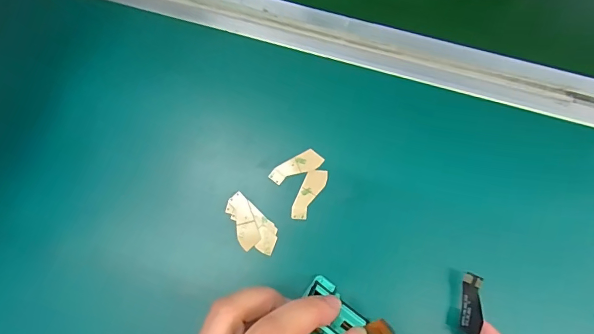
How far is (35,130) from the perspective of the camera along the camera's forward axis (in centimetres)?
37.3

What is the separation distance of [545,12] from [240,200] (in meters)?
0.31

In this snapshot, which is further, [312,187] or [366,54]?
[366,54]

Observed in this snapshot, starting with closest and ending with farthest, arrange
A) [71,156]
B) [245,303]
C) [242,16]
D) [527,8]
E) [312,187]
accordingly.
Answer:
[245,303] → [312,187] → [242,16] → [527,8] → [71,156]

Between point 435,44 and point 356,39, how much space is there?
0.06 m

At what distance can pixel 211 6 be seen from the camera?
0.975 ft

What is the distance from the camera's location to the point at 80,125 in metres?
0.39

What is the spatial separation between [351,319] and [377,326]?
27 millimetres

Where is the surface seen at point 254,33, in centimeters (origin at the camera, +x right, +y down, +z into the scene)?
(-3.1, -9.9, 29.9)

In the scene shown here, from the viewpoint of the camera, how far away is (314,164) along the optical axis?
0.901ft

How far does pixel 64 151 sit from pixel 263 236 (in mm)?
254

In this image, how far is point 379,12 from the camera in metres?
0.35

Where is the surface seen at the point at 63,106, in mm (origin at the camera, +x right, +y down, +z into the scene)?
(-216, -56, 373)

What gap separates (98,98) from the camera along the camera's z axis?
0.38 meters

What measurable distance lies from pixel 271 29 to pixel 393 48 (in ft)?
0.30

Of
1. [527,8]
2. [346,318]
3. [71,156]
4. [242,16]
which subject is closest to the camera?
[346,318]

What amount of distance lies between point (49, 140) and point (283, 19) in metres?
0.25

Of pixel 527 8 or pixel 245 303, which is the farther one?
pixel 527 8

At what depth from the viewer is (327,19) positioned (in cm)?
30.3

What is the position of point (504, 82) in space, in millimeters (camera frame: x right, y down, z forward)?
(149, -61, 291)

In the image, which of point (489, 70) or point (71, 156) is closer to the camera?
point (489, 70)

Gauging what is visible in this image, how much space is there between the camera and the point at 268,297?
0.704 feet

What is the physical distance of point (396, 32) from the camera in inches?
11.78
